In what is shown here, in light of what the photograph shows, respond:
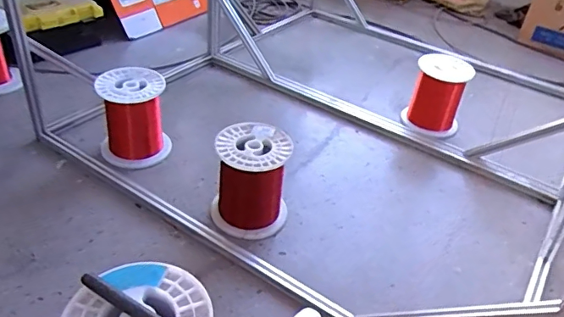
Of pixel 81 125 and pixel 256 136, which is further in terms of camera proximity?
pixel 81 125

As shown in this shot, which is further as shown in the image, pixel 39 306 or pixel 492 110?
pixel 492 110

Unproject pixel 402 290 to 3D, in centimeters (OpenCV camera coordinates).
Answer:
(29.9, 32.6, 120.7)

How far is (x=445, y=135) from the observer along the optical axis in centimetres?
176.7

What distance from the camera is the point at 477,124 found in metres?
2.12

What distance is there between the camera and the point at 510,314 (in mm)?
831

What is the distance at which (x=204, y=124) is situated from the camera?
165.5cm

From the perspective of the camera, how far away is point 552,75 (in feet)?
7.76

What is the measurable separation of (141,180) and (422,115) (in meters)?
1.01

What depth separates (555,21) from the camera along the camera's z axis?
92.59 inches

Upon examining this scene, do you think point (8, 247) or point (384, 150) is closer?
point (8, 247)

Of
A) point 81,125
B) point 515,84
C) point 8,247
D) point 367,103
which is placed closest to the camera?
point 8,247

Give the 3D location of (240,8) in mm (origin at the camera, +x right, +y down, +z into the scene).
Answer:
(-216, -773, 2509)

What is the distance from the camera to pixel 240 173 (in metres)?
1.18

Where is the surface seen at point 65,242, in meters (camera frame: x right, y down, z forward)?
(-0.546, 0.213, 1.231)

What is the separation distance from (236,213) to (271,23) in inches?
54.59

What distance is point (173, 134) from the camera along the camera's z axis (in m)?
1.60

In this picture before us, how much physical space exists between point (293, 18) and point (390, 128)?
3.316ft

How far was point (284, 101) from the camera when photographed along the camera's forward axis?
1.83m

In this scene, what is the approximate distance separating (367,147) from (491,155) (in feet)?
1.33

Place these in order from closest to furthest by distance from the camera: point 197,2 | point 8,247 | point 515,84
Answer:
point 8,247
point 515,84
point 197,2

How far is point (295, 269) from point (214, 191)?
1.172 ft

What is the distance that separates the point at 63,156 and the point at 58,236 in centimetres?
32.2
